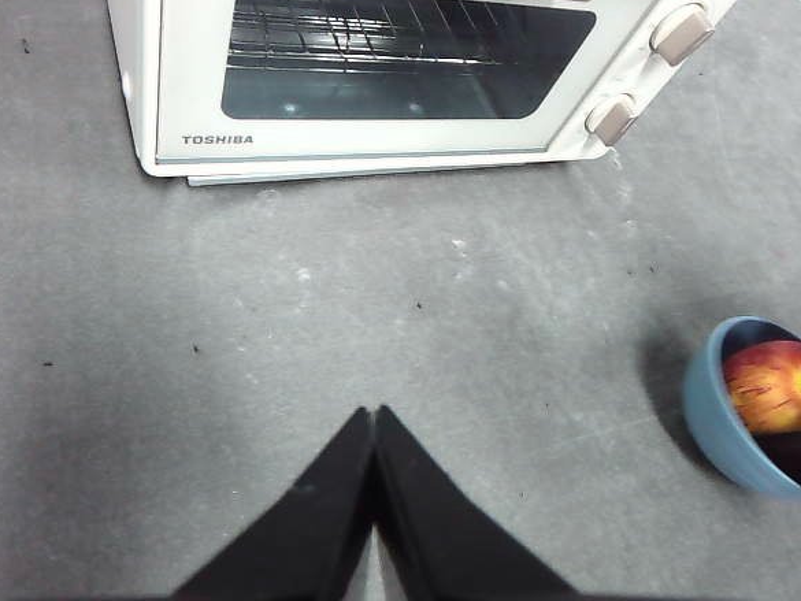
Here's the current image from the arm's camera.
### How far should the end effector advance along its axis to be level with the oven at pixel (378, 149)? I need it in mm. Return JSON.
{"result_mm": 324}

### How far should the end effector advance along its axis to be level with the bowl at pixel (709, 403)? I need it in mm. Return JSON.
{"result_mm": 227}

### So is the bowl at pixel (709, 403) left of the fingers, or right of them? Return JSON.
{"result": "right"}

